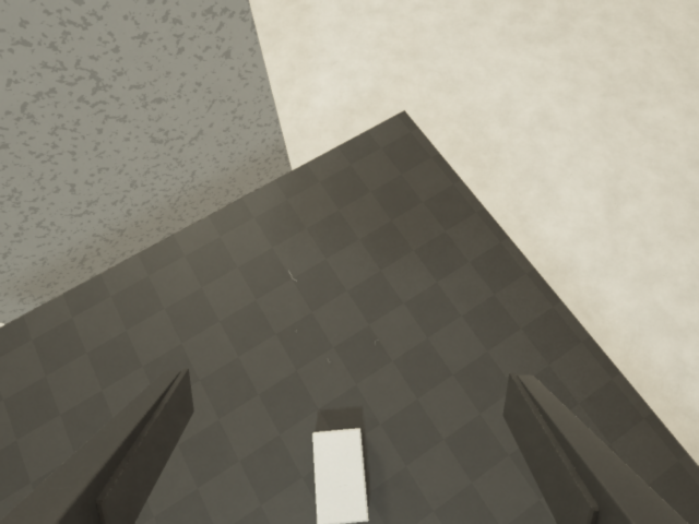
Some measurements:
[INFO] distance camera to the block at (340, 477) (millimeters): 197
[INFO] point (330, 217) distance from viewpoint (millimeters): 257
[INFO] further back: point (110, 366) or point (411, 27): point (411, 27)
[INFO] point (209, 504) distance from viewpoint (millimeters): 206
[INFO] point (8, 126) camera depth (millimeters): 468
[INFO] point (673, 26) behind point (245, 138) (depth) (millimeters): 620
